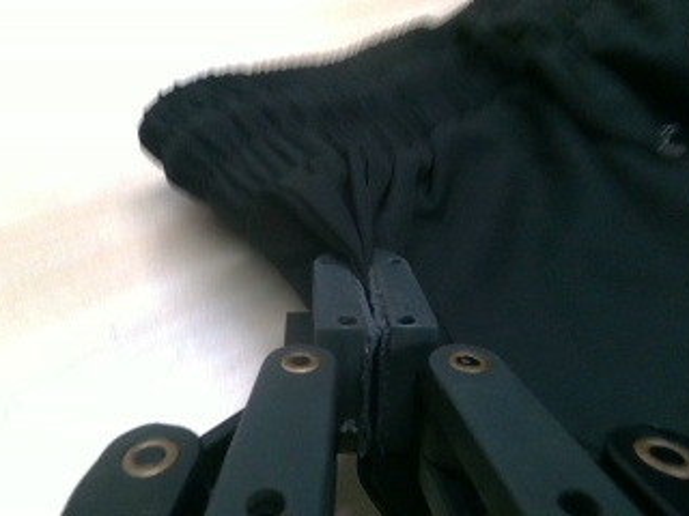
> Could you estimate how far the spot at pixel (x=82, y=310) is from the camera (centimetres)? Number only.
12.1
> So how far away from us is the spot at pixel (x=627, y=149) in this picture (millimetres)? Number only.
219
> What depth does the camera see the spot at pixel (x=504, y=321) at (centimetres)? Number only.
15.7
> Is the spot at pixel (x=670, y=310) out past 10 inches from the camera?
Nope
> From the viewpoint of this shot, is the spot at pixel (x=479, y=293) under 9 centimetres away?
Nope
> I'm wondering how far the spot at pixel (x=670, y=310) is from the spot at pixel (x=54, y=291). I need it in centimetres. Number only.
20.2
